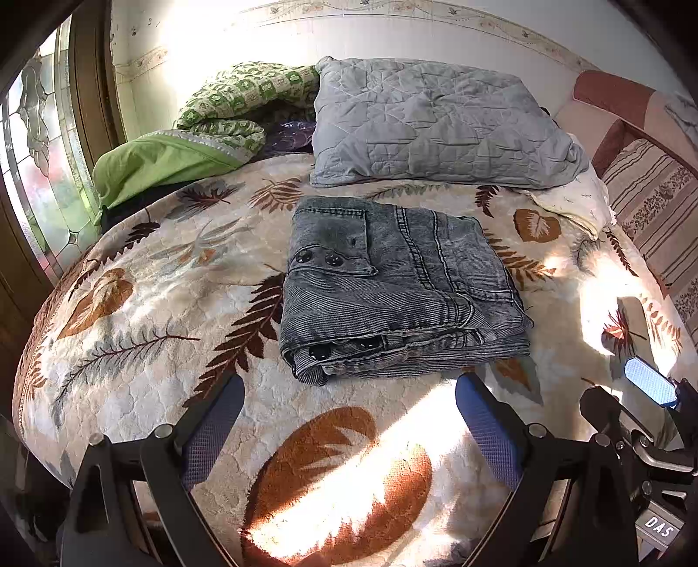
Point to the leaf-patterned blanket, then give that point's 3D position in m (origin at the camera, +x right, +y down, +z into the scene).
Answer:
[153,305], at (-0.230, 0.006, 0.256)

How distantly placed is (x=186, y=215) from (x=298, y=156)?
0.954 feet

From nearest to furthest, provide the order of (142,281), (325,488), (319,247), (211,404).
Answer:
(211,404)
(325,488)
(319,247)
(142,281)

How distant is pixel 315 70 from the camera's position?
0.492 metres

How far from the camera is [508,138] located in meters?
0.398

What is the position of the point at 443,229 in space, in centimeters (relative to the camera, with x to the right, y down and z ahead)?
(10.8, -8.0, 28.2)

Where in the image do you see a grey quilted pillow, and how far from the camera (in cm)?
(436, 127), 41.3 cm

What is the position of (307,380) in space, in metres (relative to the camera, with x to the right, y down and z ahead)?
(-0.029, 0.058, 0.186)

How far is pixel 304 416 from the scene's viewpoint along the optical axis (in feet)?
0.595

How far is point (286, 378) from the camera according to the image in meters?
0.203

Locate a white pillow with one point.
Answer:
[576,201]

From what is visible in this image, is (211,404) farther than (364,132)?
No

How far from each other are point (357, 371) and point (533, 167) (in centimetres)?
55.7

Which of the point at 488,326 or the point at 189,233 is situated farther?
the point at 189,233

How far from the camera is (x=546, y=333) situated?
0.732 feet

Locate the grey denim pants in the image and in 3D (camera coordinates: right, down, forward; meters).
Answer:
[393,284], at (0.035, -0.013, 0.206)

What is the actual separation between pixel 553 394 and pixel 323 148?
53.0cm

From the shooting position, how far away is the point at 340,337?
0.171m

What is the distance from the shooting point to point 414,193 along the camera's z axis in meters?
0.447

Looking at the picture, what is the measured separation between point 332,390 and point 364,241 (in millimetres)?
142

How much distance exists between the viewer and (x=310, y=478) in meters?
0.150
